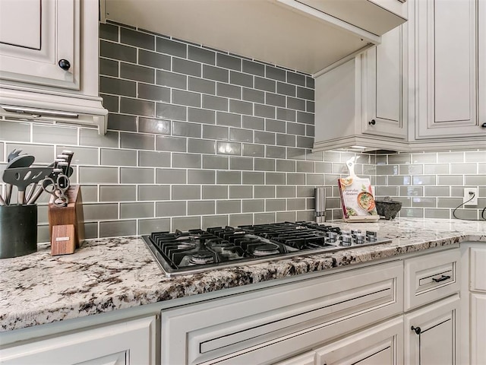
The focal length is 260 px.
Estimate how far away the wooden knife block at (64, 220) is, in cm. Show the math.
Edges: (68, 188), (73, 253)
Real size ≈ 20.4 cm
Size in pixels = √((73 − 68)² + (253 − 188)²) = 65 px
Depth = focal length × real size / size in pixels = 260 × 20.4 / 65 = 81.6 cm
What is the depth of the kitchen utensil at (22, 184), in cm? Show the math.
Edges: (3, 171), (52, 170)
Real size ≈ 14.8 cm
Size in pixels = √((52 − 3)² + (171 − 170)²) = 49 px
Depth = focal length × real size / size in pixels = 260 × 14.8 / 49 = 78.5 cm
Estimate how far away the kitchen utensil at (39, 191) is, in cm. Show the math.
Edges: (51, 178), (27, 204)
Real size ≈ 11.5 cm
Size in pixels = √((51 − 27)² + (204 − 178)²) = 35 px
Depth = focal length × real size / size in pixels = 260 × 11.5 / 35 = 85.4 cm
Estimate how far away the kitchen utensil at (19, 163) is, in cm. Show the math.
Edges: (33, 155), (5, 204)
Real size ≈ 17.6 cm
Size in pixels = √((33 − 5)² + (204 − 155)²) = 56 px
Depth = focal length × real size / size in pixels = 260 × 17.6 / 56 = 81.7 cm
